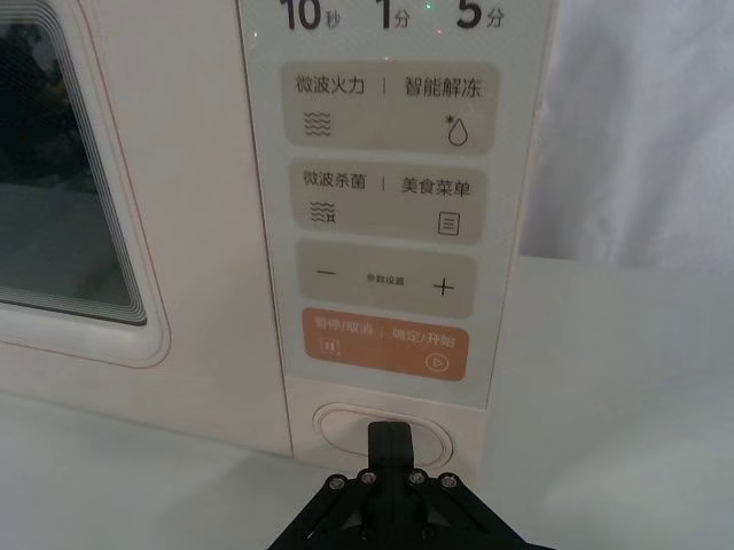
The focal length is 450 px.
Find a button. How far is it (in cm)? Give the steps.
Position in the image: (416, 281)
Endpoints: (298, 269), (474, 288)
Size in pixels = √((474 − 298)² + (288 − 269)²) = 177 px
Real size ≈ 5.8 cm
Depth = focal length × real size ÷ size in pixels = 450 × 5.8 ÷ 177 = 14.7 cm
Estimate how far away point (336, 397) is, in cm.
17.7
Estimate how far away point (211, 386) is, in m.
0.20
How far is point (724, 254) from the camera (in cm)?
43.9
